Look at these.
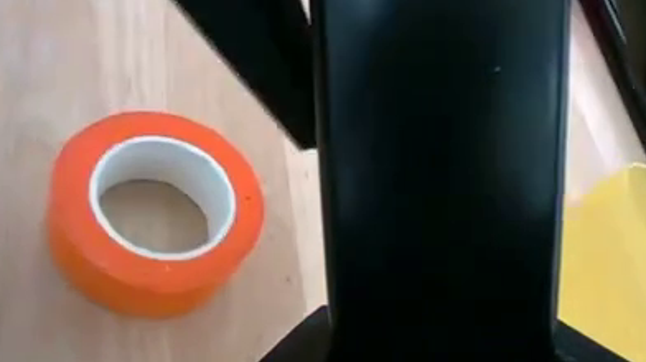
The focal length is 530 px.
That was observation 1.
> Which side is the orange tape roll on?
left
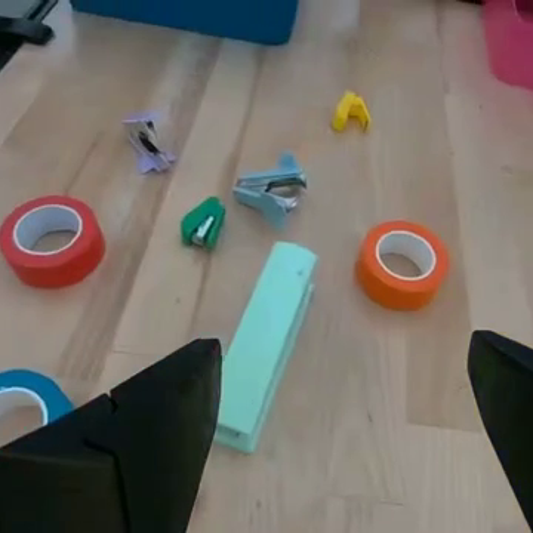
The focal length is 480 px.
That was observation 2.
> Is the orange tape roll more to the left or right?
right
